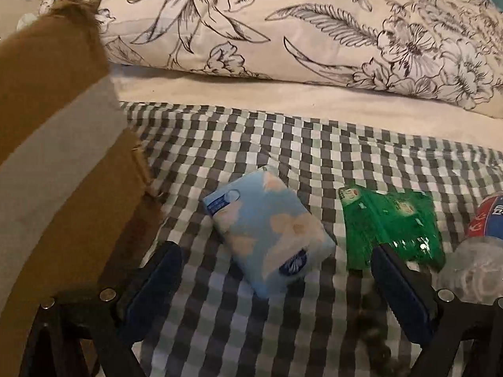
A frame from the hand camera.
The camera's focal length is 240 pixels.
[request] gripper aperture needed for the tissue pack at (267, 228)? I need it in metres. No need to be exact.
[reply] 0.05 m
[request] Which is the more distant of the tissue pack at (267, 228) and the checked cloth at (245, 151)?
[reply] The checked cloth
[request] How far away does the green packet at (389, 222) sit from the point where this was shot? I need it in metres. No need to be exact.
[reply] 0.15 m
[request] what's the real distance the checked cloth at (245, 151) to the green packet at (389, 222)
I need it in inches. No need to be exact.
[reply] 5 in
